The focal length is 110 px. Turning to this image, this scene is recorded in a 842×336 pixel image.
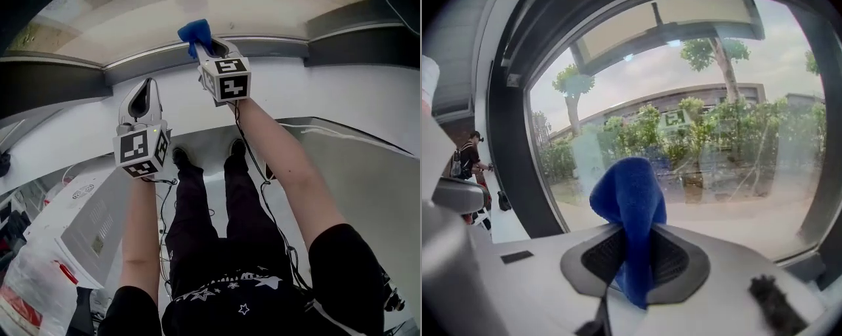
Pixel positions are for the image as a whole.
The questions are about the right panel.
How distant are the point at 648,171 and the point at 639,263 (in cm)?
8.6

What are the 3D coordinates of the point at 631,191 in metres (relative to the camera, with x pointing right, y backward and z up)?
(0.000, -0.098, -0.021)

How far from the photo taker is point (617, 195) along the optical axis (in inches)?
4.07

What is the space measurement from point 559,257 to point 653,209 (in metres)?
0.077

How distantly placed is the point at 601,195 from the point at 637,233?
5.1cm

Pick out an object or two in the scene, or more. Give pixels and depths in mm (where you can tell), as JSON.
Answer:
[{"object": "distant person", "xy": [469, 159]}, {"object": "cloth", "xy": [631, 199], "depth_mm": 96}, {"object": "glass", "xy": [734, 147]}]

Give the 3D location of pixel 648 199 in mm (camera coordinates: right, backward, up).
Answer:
(15, -96, -28)

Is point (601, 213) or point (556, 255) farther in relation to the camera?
point (601, 213)

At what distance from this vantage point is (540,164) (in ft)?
1.079

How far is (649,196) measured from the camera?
97 millimetres

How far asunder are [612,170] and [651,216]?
0.057 meters

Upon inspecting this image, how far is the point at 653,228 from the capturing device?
0.281 feet

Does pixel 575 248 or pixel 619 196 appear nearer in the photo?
pixel 575 248

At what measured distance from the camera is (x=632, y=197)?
0.096 m

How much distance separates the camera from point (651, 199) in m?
0.096

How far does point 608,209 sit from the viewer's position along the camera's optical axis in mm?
110

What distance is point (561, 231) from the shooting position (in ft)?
1.264
